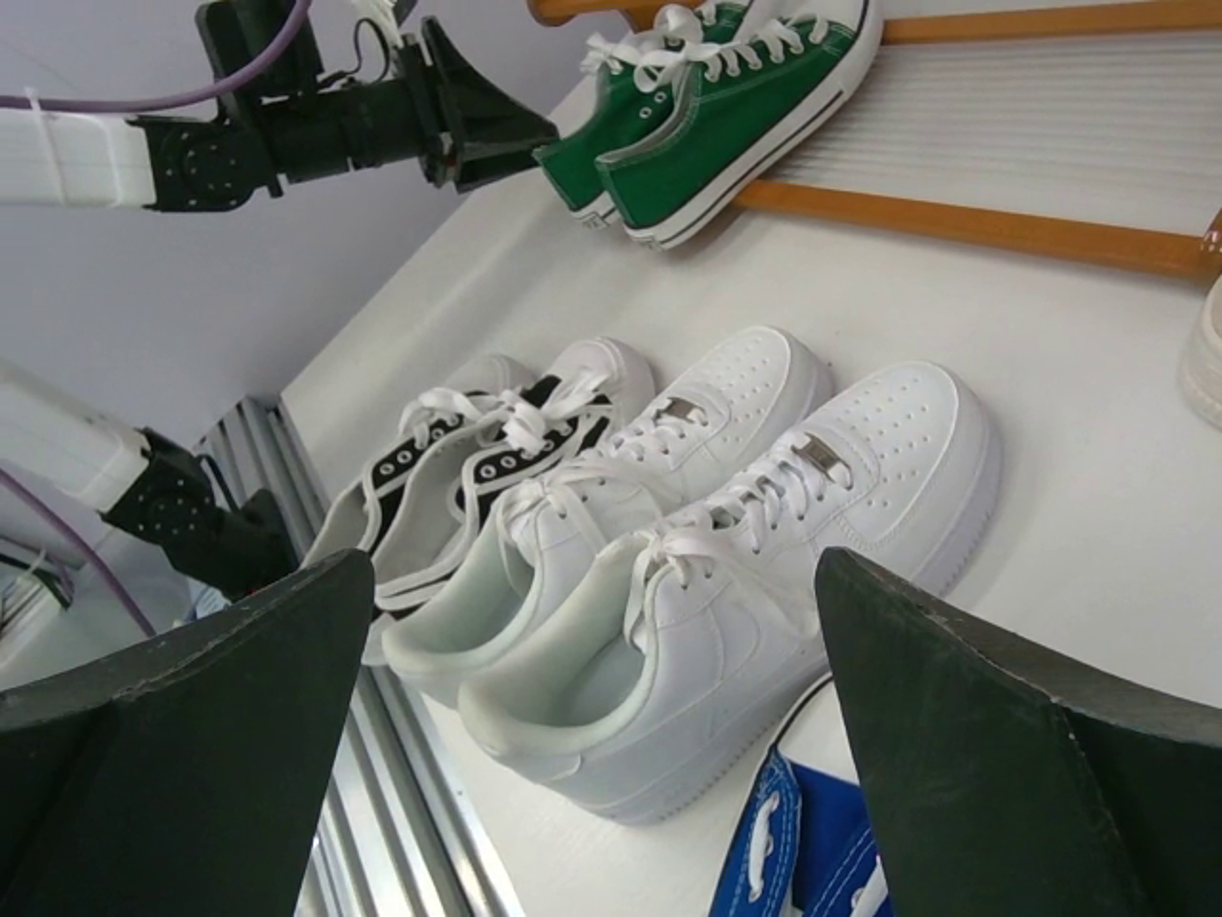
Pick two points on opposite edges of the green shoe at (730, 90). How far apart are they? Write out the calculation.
True span ≈ 9.9 cm
Edge pixels: (693, 46), (784, 152)
Span in the image = √((784 − 693)² + (152 − 46)²) = 140 px
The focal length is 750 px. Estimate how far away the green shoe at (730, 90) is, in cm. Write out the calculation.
Depth = focal length × true span ÷ span in the image = 750 × 9.9 ÷ 140 = 53.0 cm
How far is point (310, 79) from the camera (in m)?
0.485
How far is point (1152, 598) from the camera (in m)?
0.304
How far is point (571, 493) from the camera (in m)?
0.366
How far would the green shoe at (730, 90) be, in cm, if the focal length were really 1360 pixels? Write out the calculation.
Depth = focal length × true span ÷ span in the image = 1360 × 9.9 ÷ 140 = 96.2 cm
